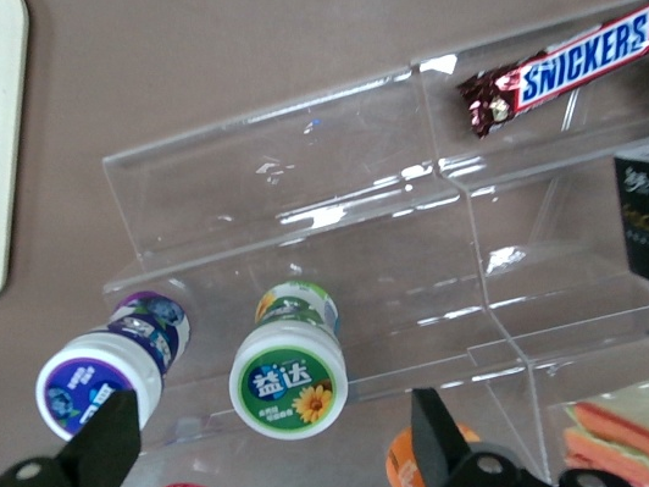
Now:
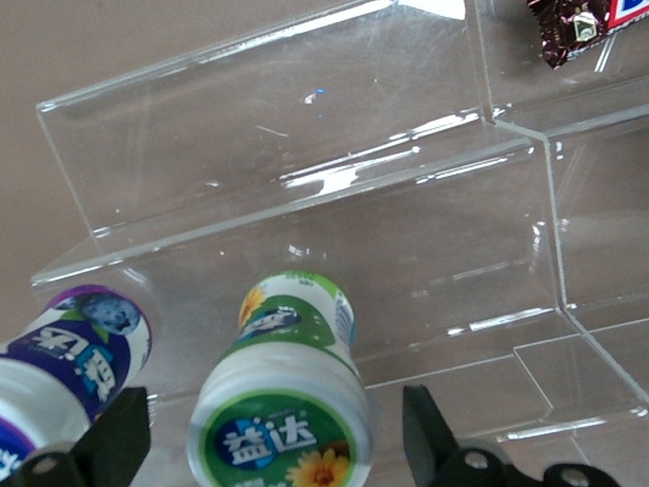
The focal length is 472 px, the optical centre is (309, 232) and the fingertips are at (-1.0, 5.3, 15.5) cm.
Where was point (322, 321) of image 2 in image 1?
[315, 312]
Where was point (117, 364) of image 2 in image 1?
[171, 345]
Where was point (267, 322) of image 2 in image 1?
[278, 311]
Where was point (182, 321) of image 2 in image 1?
[213, 319]
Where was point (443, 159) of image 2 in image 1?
[402, 202]
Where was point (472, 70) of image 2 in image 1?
[425, 137]
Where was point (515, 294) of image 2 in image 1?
[453, 298]
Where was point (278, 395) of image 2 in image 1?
[287, 349]
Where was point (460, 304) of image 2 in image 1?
[414, 305]
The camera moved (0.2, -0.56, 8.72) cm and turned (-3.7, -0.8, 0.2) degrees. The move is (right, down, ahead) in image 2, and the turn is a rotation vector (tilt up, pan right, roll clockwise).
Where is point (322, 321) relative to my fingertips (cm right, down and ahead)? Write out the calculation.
In image 1: (315, 312)
Lens distortion: small
Corrected for the turn = (315, 312) rotated by (3.7, 0.8, -0.2) degrees = (322, 281)
Shift in y = 281 - 321 = -40 px
Pixels from centre = 281 - 232 = 49 px
Depth = (focal length × move down - pixels from centre × move ahead) / shift = (472 × (-0.56) - 49 × 8.72) / (-40) = (-264.32 - 427.28) / (-40) = -691.6 / (-40) = 17.3 cm
Right of the camera = (x - centre x) × depth / focal length = (322 - 309) × 17.3 / 472 = 0.5 cm
Down from the camera = (y - centre y) × depth / focal length = (321 - 232) × 17.3 / 472 = 3.3 cm
From the fingertips = (right, down, depth) - fingertips = (0.5, 3.3, 17.3) - (-1.0, 5.3, 15.5) = (1.5, -2.0, 1.8) cm
Between the fingers? no
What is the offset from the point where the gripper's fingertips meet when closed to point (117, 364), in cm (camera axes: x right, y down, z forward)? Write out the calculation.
In image 1: (171, 345)
Lens distortion: small
Corrected for the turn = (171, 345) rotated by (3.7, 0.8, -0.2) degrees = (180, 313)
Shift in x = 180 - 117 = 63 px
Pixels from centre = 180 - 309 = -129 px
Depth = (focal length × move right - pixels from centre × move ahead) / shift = (472 × 0.2 - (-129) × 8.72) / 63 = (94.4 - (-1124.88)) / 63 = 1219.28 / 63 = 19.4 cm
Right of the camera = (x - centre x) × depth / focal length = (117 - 309) × 19.4 / 472 = -7.9 cm
Down from the camera = (y - centre y) × depth / focal length = (364 - 232) × 19.4 / 472 = 5.4 cm
From the fingertips = (right, down, depth) - fingertips = (-7.9, 5.4, 19.4) - (-1.0, 5.3, 15.5) = (-6.9, 0.1, 3.9) cm
Between the fingers? no
